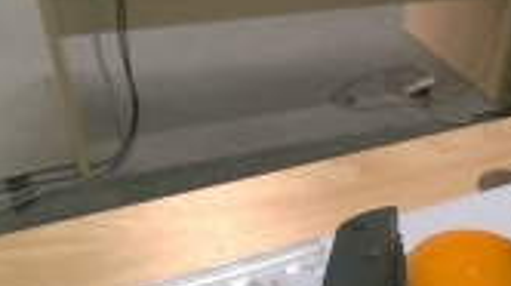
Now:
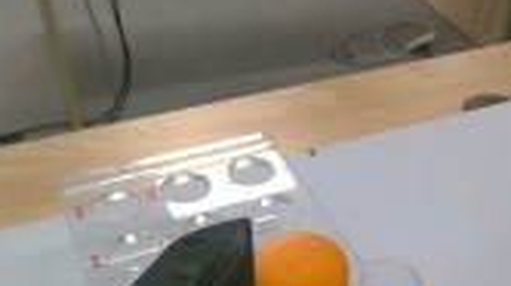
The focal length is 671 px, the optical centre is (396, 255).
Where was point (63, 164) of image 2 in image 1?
[104, 243]
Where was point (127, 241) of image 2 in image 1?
out of view
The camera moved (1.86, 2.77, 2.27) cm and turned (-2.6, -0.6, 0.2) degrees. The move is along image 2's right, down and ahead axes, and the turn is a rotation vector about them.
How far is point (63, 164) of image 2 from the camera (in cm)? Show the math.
Same point in image 1: (104, 243)
Lens distortion: small
Without the rotation = (104, 243) rotated by (2.6, 0.6, -0.2) degrees = (112, 214)
Parallax in y = 214 - 164 = 50 px
Pixels from centre = 214 - 255 = -41 px
Depth = (focal length * move down - pixels from centre * move ahead) / parallax = (671 * 2.77 - (-41) * 2.27) / 50 = (1858.67 - (-93.07)) / 50 = 1951.74 / 50 = 39.0 cm
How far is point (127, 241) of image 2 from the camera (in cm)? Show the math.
Same point in image 1: out of view, so can't triangulate
Depth by eye ~ 21.4 cm
